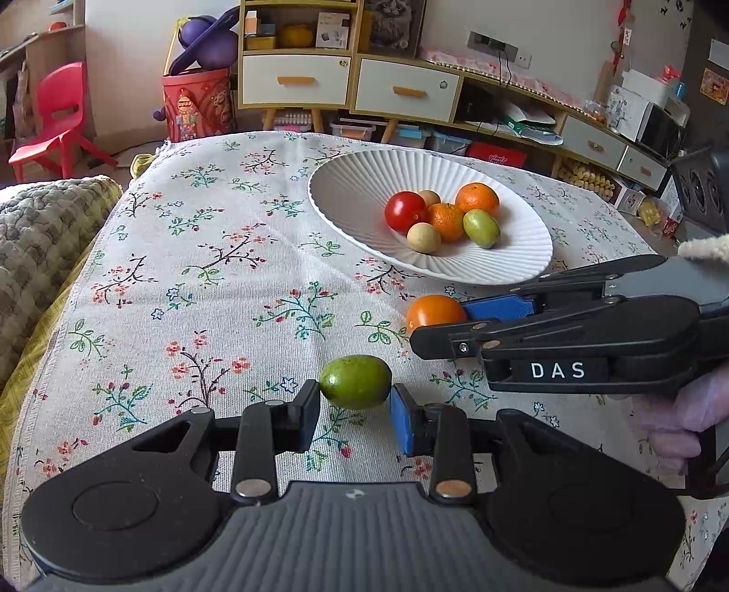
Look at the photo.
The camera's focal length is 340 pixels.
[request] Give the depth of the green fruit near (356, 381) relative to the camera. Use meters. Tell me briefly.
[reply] Maybe 0.146 m.
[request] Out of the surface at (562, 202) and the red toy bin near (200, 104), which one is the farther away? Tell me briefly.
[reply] The red toy bin near (200, 104), I'd say.
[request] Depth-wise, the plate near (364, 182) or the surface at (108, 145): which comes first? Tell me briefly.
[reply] The plate near (364, 182), it seems.
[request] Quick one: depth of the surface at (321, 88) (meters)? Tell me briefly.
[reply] Maybe 0.952 m.
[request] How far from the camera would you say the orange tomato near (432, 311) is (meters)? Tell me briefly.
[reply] 0.183 m or so.
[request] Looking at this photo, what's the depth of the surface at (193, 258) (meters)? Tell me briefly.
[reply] Estimated at 0.232 m.
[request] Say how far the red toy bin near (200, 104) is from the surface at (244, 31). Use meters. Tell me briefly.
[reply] About 0.295 m, straight-line.
